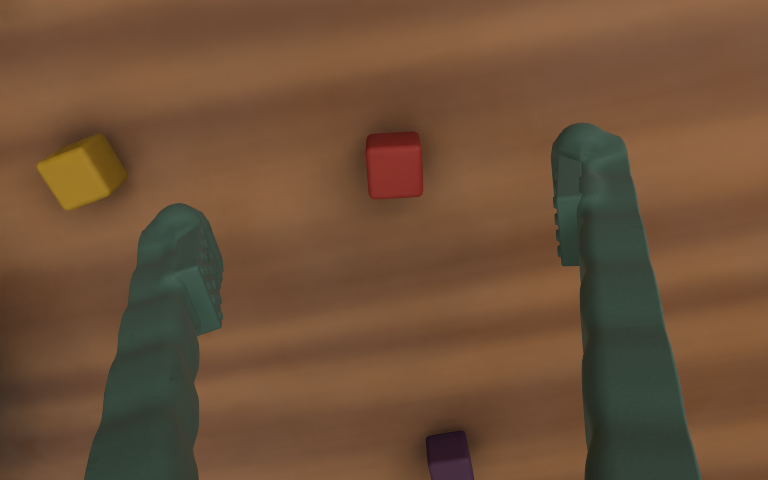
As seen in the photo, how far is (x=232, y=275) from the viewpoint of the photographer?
22.9 centimetres

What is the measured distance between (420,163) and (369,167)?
1.6 centimetres

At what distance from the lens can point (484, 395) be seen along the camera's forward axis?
25.6cm

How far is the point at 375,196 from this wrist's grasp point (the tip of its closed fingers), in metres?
0.02

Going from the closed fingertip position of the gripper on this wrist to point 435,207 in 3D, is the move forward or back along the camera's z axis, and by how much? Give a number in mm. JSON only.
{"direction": "forward", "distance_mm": 43}

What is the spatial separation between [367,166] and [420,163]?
17mm

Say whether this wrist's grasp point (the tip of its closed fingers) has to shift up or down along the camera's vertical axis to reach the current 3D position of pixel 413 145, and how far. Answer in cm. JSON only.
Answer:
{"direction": "up", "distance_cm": 1.9}

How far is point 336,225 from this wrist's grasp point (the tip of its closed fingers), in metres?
0.05

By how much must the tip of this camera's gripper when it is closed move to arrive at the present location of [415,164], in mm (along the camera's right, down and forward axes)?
(11, -13, 17)

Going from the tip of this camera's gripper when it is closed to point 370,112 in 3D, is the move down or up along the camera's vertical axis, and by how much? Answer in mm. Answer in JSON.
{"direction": "up", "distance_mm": 32}

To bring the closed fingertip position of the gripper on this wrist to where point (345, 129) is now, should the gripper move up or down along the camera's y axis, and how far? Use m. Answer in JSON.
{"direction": "up", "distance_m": 0.027}

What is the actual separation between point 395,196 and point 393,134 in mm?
22

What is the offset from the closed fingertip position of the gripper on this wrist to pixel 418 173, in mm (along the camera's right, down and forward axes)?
(12, -10, 19)

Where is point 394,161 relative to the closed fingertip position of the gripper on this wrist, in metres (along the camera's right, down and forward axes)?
(0.004, -0.014, 0.017)

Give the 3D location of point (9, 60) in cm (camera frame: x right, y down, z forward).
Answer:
(-12.1, -5.8, 19.3)

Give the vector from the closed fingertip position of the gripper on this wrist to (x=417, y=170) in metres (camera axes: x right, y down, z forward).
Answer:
(0.012, -0.011, 0.018)

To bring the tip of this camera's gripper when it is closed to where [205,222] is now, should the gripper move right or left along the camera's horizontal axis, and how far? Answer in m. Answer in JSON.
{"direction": "left", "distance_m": 0.049}

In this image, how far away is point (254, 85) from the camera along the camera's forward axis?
19.7cm

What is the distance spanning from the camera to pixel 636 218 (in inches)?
4.64

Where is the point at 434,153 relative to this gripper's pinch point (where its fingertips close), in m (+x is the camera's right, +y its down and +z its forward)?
(0.019, -0.019, 0.034)
